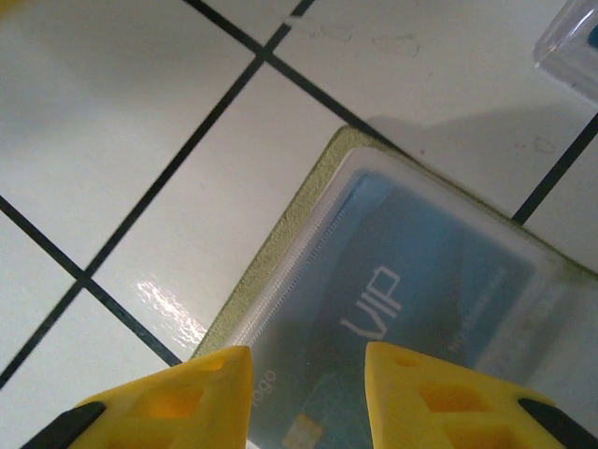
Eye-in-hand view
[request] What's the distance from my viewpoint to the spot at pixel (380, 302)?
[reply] 0.10 metres
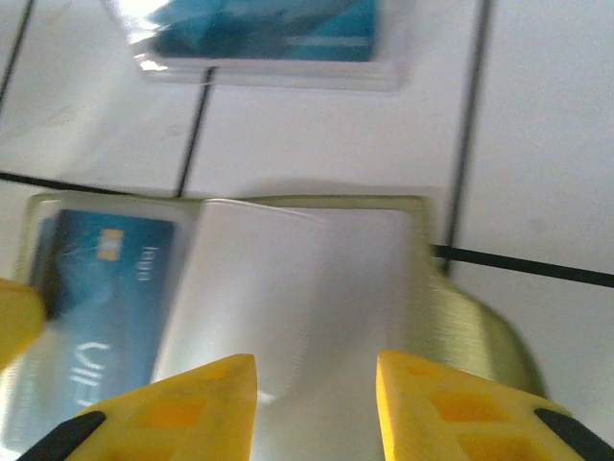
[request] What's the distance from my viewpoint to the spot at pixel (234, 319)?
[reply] 0.12 metres
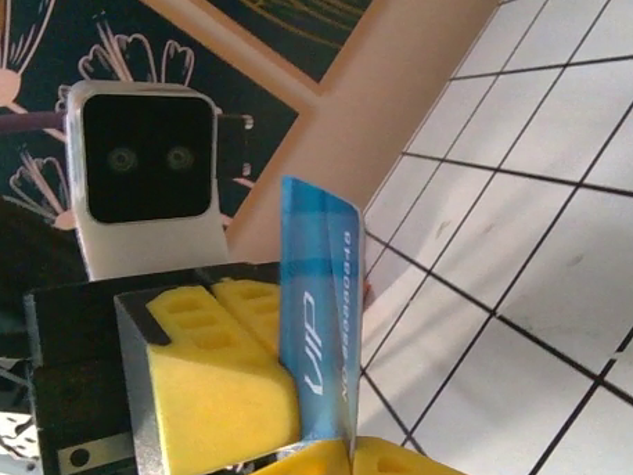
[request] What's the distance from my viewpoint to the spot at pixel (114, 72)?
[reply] 0.63 metres
